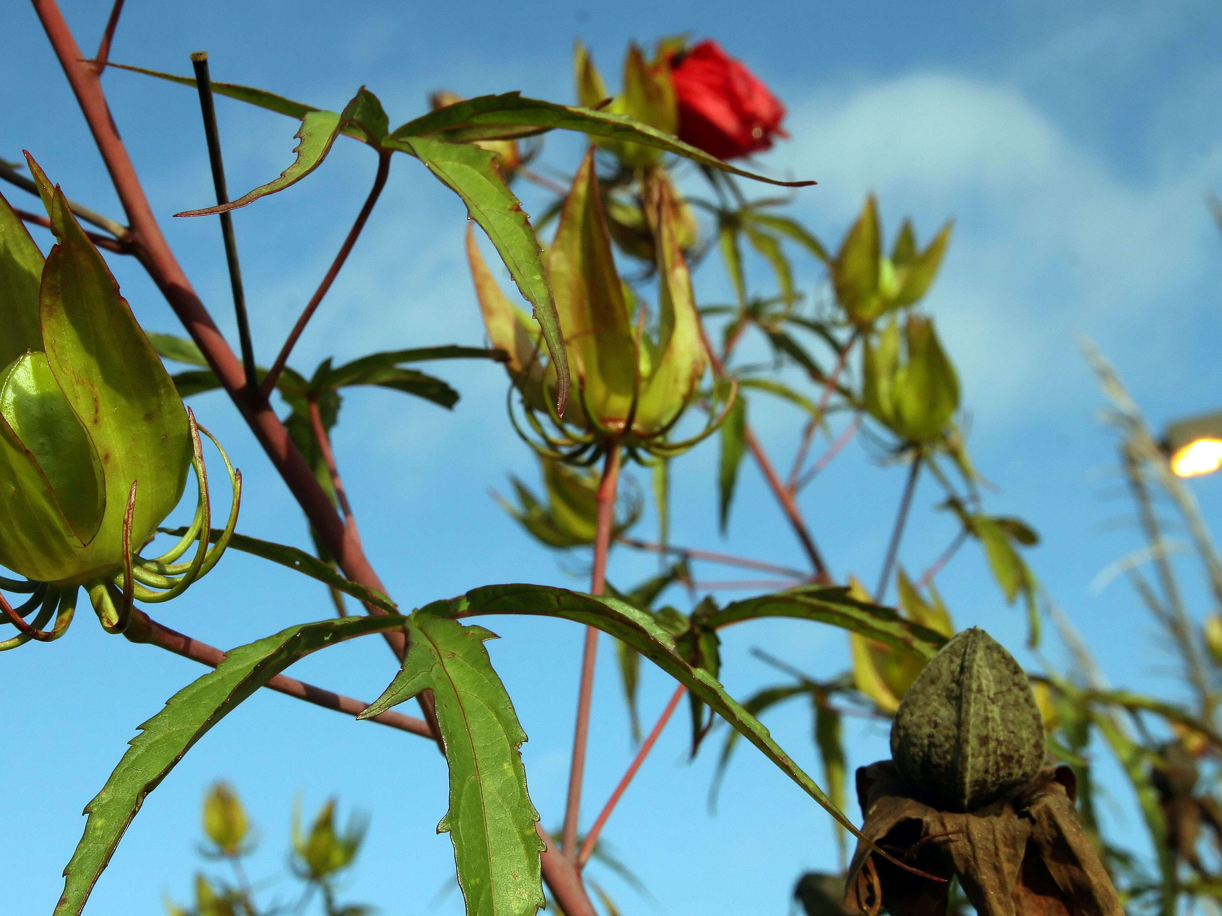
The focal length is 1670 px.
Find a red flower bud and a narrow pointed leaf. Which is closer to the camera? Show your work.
Red flower bud: pixel (724, 103), depth ~ 45.7 cm
Narrow pointed leaf: pixel (646, 647), depth ~ 20.2 cm
Comparison: 20.2 < 45.7
Closer: narrow pointed leaf
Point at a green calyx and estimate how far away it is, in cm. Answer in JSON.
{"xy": [32, 423], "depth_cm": 19.0}
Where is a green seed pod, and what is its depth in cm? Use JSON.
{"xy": [969, 725], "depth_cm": 21.0}
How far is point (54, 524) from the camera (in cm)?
19.0
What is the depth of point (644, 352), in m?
0.283
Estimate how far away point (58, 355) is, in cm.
18.8
